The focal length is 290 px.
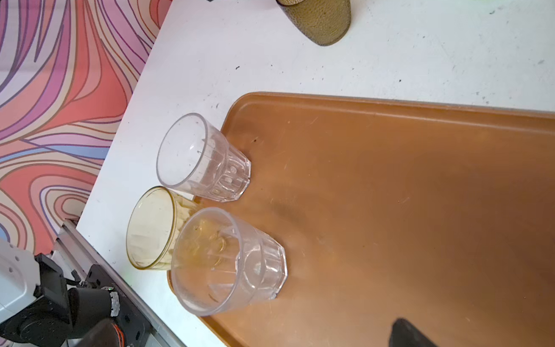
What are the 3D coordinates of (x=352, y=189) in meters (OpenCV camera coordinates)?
(0.071, 0.015, 0.286)

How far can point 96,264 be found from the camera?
0.478 m

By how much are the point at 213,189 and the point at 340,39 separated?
0.230m

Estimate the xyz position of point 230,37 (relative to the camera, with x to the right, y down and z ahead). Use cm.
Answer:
(-8.4, -21.9, 48.3)

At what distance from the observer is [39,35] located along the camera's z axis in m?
0.518

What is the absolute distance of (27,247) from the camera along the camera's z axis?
0.564 metres

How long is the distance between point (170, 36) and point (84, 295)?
50.3 cm

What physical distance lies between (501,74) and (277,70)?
0.790 feet

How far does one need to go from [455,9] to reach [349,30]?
0.105m

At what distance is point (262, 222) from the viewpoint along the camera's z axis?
32.7cm

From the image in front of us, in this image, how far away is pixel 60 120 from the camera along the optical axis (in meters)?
0.571

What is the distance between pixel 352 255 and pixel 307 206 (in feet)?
0.213

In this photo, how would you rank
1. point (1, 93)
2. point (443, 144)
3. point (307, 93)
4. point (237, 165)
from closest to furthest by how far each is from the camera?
point (443, 144) < point (237, 165) < point (307, 93) < point (1, 93)

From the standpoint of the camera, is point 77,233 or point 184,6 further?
point 184,6

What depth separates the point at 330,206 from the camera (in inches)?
11.51

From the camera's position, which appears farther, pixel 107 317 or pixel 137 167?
pixel 137 167

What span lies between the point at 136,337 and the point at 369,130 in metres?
0.380

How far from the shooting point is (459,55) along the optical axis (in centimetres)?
27.9

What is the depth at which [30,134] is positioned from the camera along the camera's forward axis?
0.534 m

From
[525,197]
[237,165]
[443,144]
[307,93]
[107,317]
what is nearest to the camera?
[525,197]

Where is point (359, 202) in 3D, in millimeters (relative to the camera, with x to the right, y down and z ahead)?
(76, 25, 279)

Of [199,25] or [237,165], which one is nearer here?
[237,165]

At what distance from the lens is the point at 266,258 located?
259 mm
